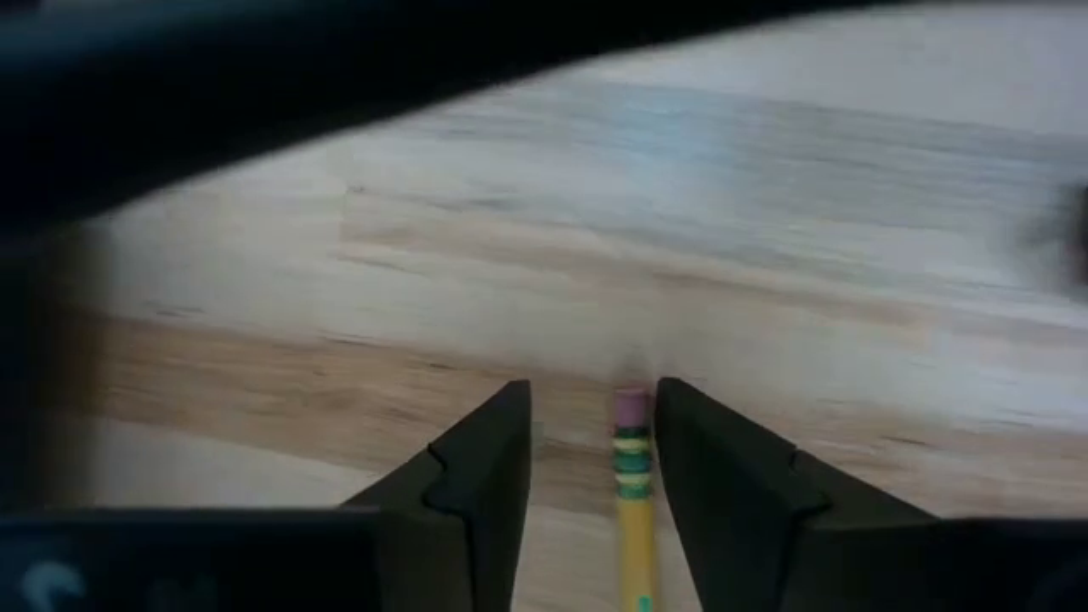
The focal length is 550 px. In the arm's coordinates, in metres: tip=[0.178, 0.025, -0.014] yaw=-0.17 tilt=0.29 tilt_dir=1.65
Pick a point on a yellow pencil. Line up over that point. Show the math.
Yellow pencil: pixel (633, 415)
Where the gripper would land: (598, 403)
Error right in the image ≈ 0.007 m
Error up in the image ≈ -0.002 m
Image right, in the arm's axes = (cos(yaw), sin(yaw)) = (cos(-0.17), sin(-0.17)) = (0.986, -0.169)
Image up, in the arm's axes = (-sin(yaw), cos(yaw)) = (0.169, 0.986)
Move = error right × image right + error up × image up = 0.007 × (0.986, -0.169) + (-0.002) × (0.169, 0.986) = (0.007, -0.003) m
Target = tip + move = (0.178, 0.025) + (0.007, -0.003) = (0.185, 0.022) m
Distance to move = √(0.007² + (-0.003)²) = 0.008 m
Lined up before the move (within 0.02 m)? 0.008 < 0.02, so yes
